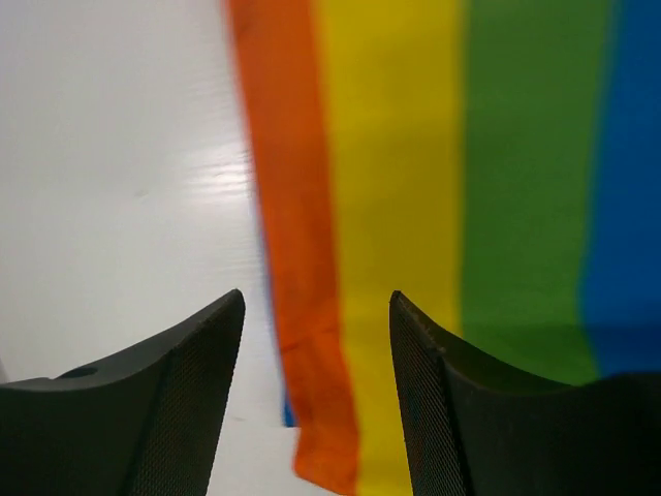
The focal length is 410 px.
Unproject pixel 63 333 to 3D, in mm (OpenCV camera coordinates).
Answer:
(-194, 59, 292)

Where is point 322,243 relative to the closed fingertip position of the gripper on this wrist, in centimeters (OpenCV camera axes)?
(0.1, -2.2, 9.7)

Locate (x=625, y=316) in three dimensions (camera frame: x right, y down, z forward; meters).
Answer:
(0.166, 0.037, 0.226)

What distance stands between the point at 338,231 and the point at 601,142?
0.480ft

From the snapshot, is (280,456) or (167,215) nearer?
(167,215)

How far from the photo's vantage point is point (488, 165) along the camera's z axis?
217mm

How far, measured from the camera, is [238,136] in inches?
9.27

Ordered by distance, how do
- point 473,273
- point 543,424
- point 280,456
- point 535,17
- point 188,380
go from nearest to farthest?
point 543,424 < point 188,380 < point 535,17 < point 473,273 < point 280,456

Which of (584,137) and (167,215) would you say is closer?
(584,137)

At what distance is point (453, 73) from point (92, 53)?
8.01 inches

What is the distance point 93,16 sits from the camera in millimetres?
225

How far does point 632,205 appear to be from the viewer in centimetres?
21.1

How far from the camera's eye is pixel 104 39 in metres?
0.228

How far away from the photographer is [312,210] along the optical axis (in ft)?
0.793

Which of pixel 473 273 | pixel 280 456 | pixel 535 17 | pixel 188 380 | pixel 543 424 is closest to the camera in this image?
pixel 543 424

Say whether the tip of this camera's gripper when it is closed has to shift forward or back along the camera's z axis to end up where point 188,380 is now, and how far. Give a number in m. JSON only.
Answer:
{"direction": "back", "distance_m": 0.058}

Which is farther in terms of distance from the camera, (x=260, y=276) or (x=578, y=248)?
(x=260, y=276)

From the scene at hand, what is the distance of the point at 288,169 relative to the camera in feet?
0.777

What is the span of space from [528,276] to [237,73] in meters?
0.199

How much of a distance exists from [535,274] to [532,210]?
1.43 inches

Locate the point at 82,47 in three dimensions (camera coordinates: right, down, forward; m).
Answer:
(-0.143, -0.118, 0.231)

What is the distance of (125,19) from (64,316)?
202 mm

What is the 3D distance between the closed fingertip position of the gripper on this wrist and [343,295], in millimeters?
105

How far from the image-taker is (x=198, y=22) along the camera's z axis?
220mm

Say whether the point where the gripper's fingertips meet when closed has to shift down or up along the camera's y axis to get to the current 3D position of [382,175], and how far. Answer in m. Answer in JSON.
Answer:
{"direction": "up", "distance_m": 0.060}

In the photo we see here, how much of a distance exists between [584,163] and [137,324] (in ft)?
0.961

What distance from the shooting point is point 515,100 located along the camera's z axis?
8.12 inches
